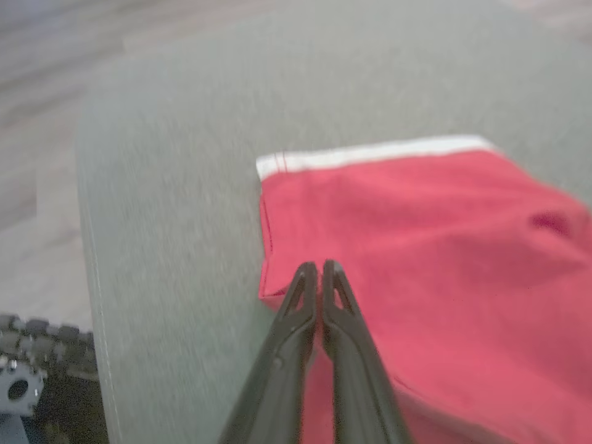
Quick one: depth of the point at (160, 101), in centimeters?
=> 27.2 centimeters.
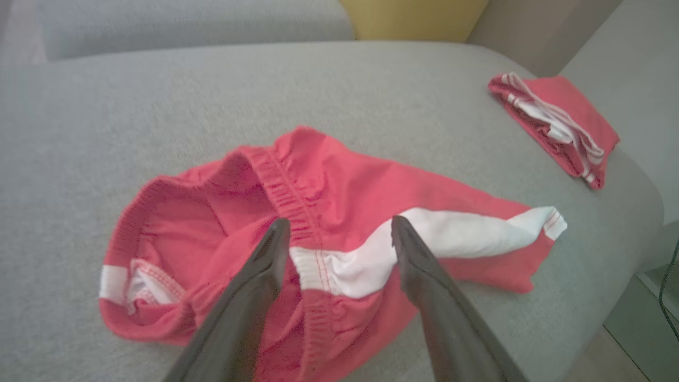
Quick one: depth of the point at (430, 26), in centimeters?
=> 58.6 centimeters.
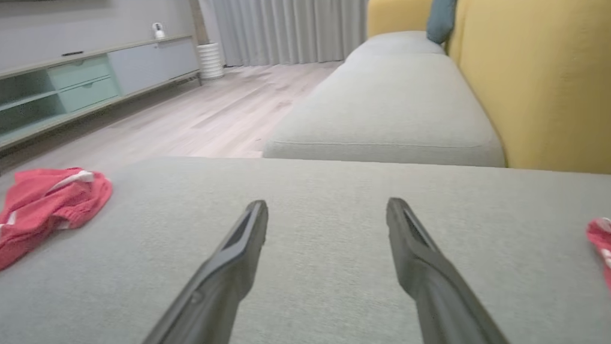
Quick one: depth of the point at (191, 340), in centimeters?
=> 6.2 centimeters.
